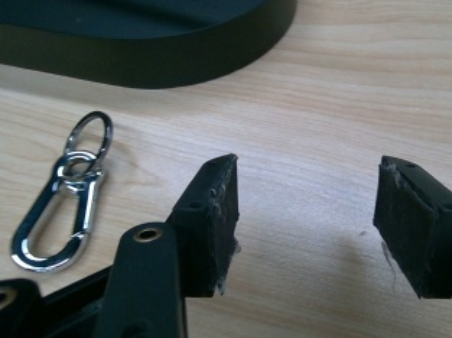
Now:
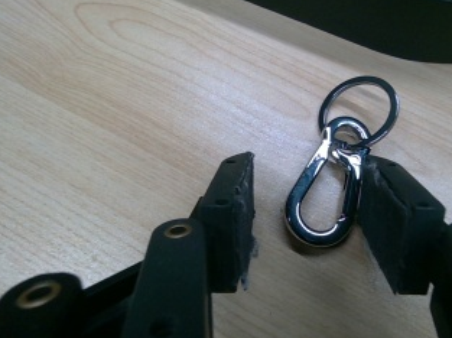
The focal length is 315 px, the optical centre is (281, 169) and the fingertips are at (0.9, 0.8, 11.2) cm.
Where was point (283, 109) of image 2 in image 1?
[32, 155]
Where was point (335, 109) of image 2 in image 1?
[81, 145]
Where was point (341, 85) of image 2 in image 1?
[78, 124]
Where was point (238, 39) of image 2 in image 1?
out of view
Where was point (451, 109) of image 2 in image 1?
[187, 123]
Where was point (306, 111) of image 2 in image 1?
[54, 153]
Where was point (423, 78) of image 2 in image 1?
[167, 102]
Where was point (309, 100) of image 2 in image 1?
[58, 143]
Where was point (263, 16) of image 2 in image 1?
[24, 76]
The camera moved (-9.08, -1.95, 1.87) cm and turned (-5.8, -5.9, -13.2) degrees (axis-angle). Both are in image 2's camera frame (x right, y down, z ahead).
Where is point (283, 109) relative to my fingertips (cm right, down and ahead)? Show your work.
In image 1: (32, 155)
Lens distortion: small
Corrected for the turn = (32, 155) rotated by (5.8, 5.9, 13.2) degrees = (89, 75)
Disparity in x = 89 - 283 = -194 px
Pixels from centre = 89 - 281 = -192 px
Depth = (focal length × move right - pixels from centre × move ahead) / disparity = (315 × (-9.08) - (-192) × 1.87) / (-194) = (-2860.2 - (-359.04)) / (-194) = -2501.16 / (-194) = 12.9 cm
Right of the camera = (x - centre x) × depth / focal length = (283 - 281) × 12.9 / 315 = 0.1 cm
Down from the camera = (y - centre y) × depth / focal length = (109 - 169) × 12.9 / 315 = -2.5 cm
Offset = (right, down, depth) - fingertips = (0.1, -2.5, 12.9) - (0.9, 0.8, 11.2) = (-0.8, -3.3, 1.7) cm
Between the fingers? no
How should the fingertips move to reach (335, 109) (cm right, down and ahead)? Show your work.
In image 1: (81, 145)
Lens distortion: small
Corrected for the turn = (81, 145) rotated by (5.8, 5.9, 13.2) degrees = (134, 75)
Disparity in x = 134 - 335 = -201 px
Pixels from centre = 134 - 281 = -147 px
Depth = (focal length × move right - pixels from centre × move ahead) / disparity = (315 × (-9.08) - (-147) × 1.87) / (-201) = (-2860.2 - (-274.89)) / (-201) = -2585.31 / (-201) = 12.9 cm
Right of the camera = (x - centre x) × depth / focal length = (335 - 281) × 12.9 / 315 = 2.2 cm
Down from the camera = (y - centre y) × depth / focal length = (109 - 169) × 12.9 / 315 = -2.5 cm
Offset = (right, down, depth) - fingertips = (2.2, -2.5, 12.9) - (0.9, 0.8, 11.2) = (1.3, -3.3, 1.7) cm
Between the fingers? no
